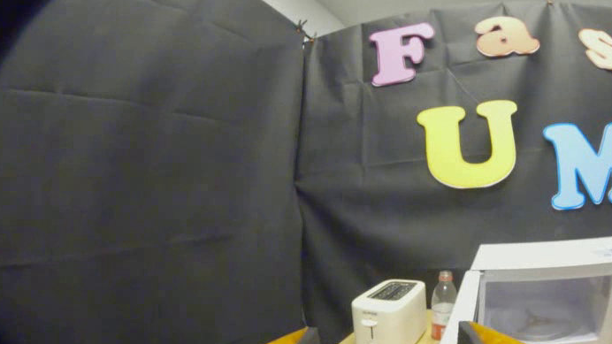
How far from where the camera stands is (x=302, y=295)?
108.9 centimetres

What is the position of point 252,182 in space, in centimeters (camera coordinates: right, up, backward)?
(-18.9, -3.8, -98.2)

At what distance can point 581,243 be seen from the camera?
42.8cm

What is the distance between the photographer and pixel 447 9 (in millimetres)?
1021

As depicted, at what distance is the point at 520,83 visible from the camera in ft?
2.469

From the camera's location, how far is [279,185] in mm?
1070

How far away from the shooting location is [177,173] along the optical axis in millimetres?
781

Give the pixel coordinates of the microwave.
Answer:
(565, 295)

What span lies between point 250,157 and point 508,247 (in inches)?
34.62

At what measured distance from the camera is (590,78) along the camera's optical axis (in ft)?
1.907

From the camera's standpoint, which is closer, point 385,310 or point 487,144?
point 385,310

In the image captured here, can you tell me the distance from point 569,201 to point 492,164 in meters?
0.296

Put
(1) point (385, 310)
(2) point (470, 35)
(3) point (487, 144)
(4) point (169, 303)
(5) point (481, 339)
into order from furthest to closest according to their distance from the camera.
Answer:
(2) point (470, 35)
(3) point (487, 144)
(4) point (169, 303)
(1) point (385, 310)
(5) point (481, 339)

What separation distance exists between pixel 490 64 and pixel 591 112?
17.22 inches

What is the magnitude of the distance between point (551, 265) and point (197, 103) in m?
1.066

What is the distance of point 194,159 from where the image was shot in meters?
0.831

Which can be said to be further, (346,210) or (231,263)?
(346,210)

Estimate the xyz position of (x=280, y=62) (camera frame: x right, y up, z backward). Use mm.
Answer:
(-141, 559, -1201)
